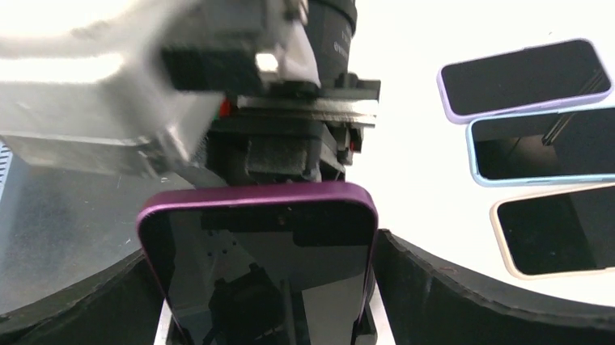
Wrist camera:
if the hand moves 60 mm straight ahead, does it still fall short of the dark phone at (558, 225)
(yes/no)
yes

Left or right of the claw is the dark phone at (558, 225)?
right

